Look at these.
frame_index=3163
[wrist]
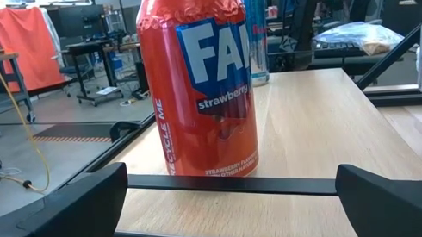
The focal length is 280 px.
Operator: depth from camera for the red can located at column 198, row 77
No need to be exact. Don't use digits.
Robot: Eighteen centimetres
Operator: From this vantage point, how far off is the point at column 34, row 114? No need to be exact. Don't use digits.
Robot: Four hundred fifty-six centimetres
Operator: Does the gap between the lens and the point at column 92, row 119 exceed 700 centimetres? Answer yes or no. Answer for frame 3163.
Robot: No
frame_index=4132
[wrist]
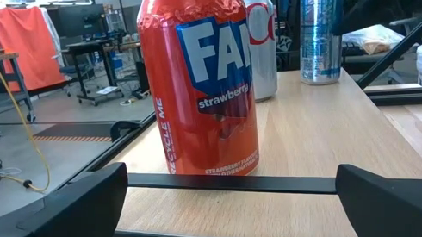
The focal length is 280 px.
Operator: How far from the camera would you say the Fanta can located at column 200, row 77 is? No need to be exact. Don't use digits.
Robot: Eighteen centimetres
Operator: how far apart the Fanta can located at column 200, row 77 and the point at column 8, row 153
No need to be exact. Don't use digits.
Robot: Three hundred eighty centimetres
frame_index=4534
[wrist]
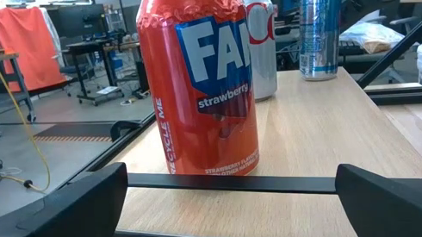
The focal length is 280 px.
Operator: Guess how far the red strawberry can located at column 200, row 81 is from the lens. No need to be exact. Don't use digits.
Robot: Eighteen centimetres
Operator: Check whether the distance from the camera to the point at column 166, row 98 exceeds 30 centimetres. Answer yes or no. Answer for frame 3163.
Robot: No
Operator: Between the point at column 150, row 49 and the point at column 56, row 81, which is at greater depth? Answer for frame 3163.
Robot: The point at column 56, row 81
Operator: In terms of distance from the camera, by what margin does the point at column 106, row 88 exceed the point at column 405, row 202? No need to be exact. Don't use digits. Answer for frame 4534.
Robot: Four hundred ninety-eight centimetres
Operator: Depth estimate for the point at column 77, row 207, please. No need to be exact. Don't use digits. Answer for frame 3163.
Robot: Seven centimetres
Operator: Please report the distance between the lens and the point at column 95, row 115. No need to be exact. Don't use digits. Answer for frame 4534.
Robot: Four hundred three centimetres
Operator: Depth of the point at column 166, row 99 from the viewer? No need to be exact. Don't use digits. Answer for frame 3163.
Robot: Nineteen centimetres
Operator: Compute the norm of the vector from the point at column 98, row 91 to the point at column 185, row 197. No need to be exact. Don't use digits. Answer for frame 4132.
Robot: Five hundred twenty-four centimetres
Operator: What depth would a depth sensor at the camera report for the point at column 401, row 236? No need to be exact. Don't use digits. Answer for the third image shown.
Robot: Eight centimetres
